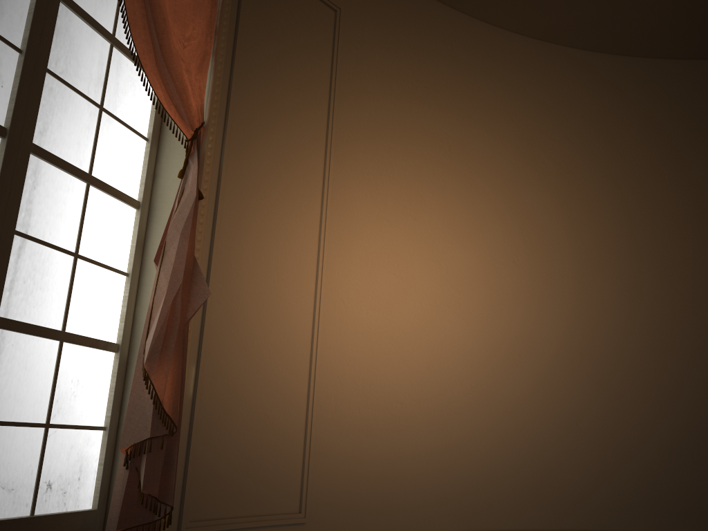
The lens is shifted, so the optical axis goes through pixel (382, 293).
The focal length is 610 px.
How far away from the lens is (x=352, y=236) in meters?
3.37

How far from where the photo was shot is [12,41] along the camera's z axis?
82.4 inches

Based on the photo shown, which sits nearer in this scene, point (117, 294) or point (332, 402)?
point (117, 294)

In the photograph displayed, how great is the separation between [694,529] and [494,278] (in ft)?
6.58

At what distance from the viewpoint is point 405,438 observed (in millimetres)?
3377

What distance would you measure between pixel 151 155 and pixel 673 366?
11.3 feet

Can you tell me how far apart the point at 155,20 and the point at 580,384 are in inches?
124

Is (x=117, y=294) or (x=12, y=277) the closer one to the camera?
(x=12, y=277)

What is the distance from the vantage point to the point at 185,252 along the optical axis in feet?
7.93

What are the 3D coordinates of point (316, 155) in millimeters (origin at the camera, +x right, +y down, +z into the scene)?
(-351, -733, 3257)

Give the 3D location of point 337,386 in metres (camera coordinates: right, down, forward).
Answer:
(-0.23, 0.47, 3.14)

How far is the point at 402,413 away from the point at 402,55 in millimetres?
2208

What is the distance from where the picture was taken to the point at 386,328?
342 centimetres

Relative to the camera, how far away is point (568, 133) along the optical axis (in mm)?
4373

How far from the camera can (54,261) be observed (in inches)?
87.6

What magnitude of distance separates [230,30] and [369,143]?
1.01m

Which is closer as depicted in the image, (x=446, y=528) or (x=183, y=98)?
(x=183, y=98)

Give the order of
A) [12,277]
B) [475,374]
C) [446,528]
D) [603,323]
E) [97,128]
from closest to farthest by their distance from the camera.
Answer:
[12,277], [97,128], [446,528], [475,374], [603,323]

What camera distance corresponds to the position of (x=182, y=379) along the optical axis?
2373 millimetres

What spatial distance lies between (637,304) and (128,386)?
324 cm

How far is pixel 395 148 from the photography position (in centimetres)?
369

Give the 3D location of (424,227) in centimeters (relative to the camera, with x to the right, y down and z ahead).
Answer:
(25, -40, 372)

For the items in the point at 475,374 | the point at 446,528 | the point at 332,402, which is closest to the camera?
the point at 332,402
